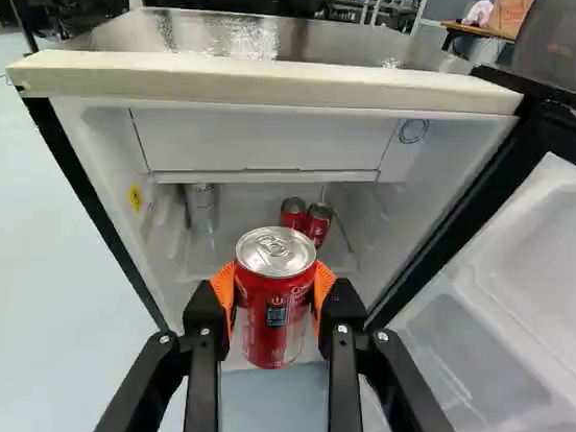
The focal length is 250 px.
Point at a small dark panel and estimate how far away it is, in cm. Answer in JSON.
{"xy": [277, 311], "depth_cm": 16.0}
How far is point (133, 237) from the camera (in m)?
0.290
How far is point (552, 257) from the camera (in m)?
0.221
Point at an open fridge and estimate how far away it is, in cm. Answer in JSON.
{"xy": [264, 86], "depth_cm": 19.5}
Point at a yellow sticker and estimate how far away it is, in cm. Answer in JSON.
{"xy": [136, 197], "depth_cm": 29.9}
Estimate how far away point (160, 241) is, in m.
0.379
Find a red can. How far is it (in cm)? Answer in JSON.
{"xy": [262, 342], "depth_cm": 17.9}
